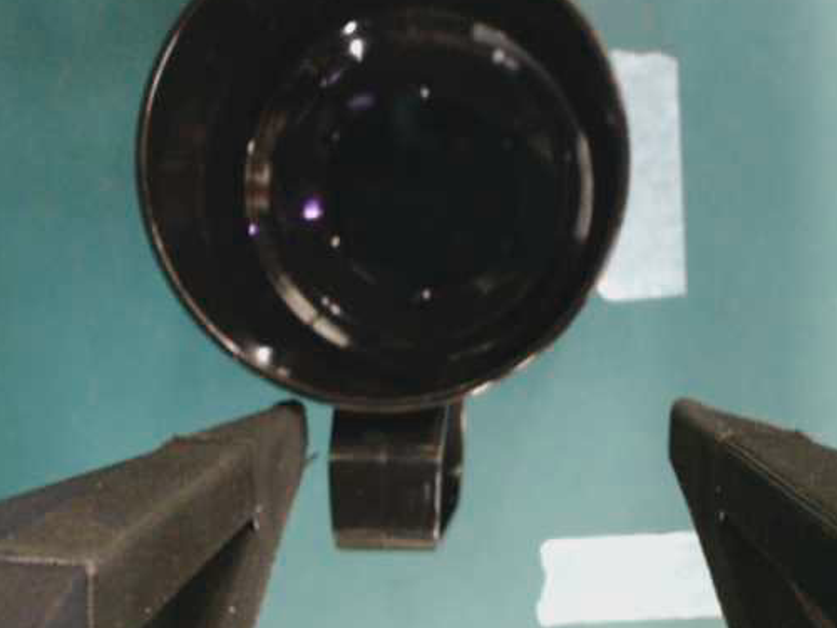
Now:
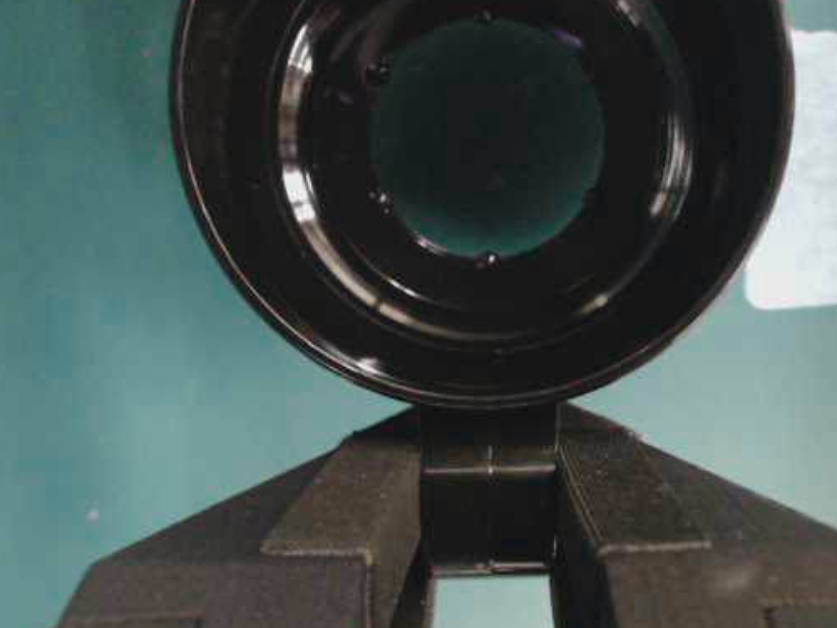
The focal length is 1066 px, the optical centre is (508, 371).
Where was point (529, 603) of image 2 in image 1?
[412, 587]
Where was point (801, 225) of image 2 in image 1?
[643, 224]
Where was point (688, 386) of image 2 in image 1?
[550, 374]
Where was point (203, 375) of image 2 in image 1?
[107, 378]
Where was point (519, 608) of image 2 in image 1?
[403, 592]
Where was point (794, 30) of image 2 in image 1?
[627, 54]
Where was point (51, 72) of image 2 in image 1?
out of view
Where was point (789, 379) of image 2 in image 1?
[641, 365]
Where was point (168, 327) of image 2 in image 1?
[75, 334]
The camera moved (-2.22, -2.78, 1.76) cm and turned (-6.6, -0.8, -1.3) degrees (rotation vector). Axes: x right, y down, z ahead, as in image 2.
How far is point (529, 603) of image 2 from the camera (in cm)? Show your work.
Match in image 1: (412, 587)
Lens distortion: small
With the camera's turn undone = (412, 587) rotated by (6.6, 0.8, 1.3) degrees = (425, 459)
Shift in y = 459 - 603 = -144 px
Pixels from centre = 459 - 371 = 88 px
Depth = (focal length * move down - pixels from centre * move ahead) / shift = (1066 * (-2.78) - 88 * 1.76) / (-144) = (-2963.48 - 154.88) / (-144) = -3118.36 / (-144) = 21.7 cm
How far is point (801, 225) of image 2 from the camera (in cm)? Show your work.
Match in image 1: (643, 224)
Lens distortion: small
With the camera's turn undone = (643, 224) rotated by (6.6, 0.8, 1.3) degrees = (666, 99)
Shift in x = 666 - 801 = -135 px
Pixels from centre = 666 - 508 = 158 px
Depth = (focal length * move right - pixels from centre * move ahead) / shift = (1066 * (-2.22) - 158 * 1.76) / (-135) = (-2366.52 - 278.08) / (-135) = -2644.6 / (-135) = 19.6 cm
